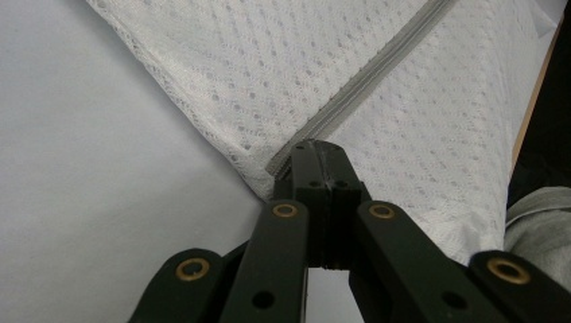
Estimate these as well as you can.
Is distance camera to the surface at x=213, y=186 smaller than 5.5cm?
nope
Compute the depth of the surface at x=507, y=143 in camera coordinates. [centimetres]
18.8cm
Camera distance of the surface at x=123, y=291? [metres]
0.082m
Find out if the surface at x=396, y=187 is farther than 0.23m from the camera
nope
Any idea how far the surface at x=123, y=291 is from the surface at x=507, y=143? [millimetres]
223mm
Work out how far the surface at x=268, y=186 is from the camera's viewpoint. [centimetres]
9.6cm
